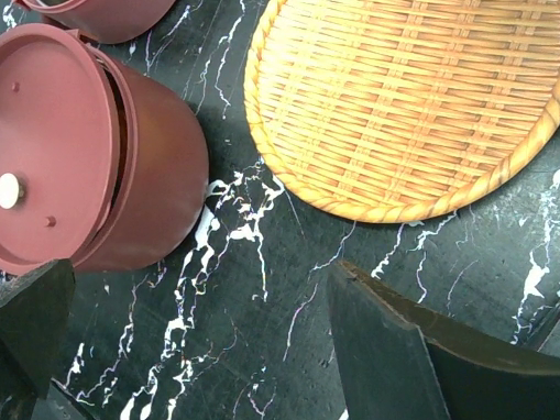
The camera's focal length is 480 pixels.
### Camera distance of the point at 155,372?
0.344 m

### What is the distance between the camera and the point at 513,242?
0.261 m

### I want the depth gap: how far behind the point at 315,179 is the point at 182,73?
0.072 m

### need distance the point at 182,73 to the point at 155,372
0.226 m

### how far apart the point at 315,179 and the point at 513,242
0.108 m

